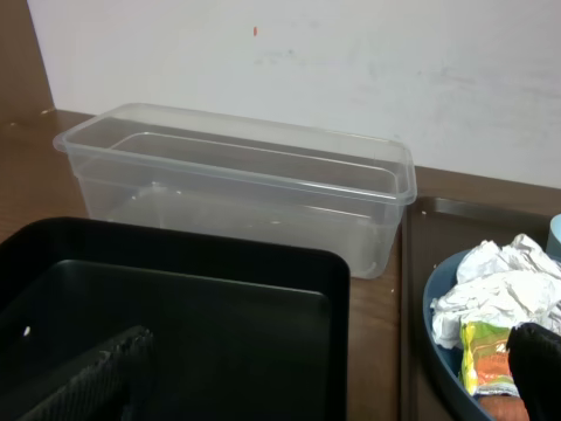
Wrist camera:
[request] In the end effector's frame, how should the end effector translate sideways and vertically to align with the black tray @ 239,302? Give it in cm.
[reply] left: 7.8 centimetres, down: 13.8 centimetres
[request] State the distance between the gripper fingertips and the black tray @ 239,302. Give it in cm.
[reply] 24.2 centimetres
